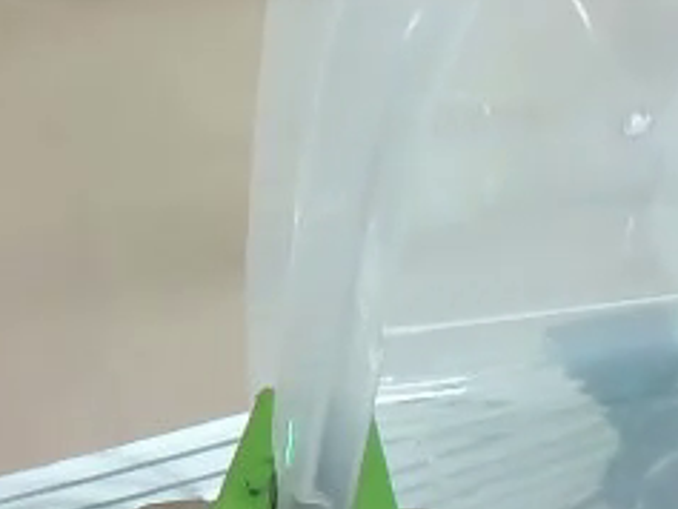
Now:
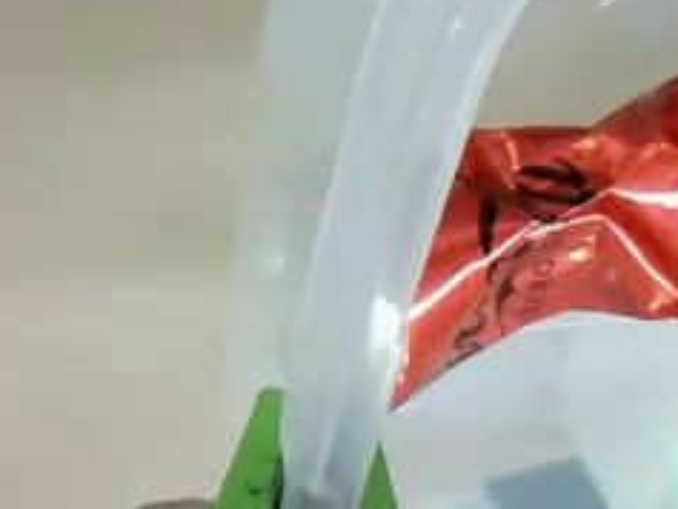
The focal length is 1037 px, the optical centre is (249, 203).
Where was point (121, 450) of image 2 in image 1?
[126, 323]
